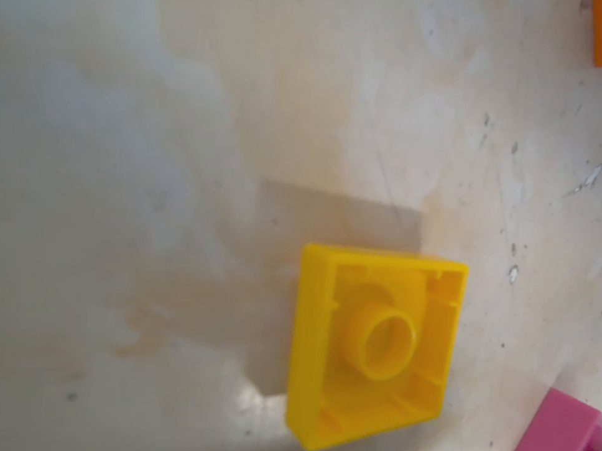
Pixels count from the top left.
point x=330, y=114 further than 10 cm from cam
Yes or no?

No.

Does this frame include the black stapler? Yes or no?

No.

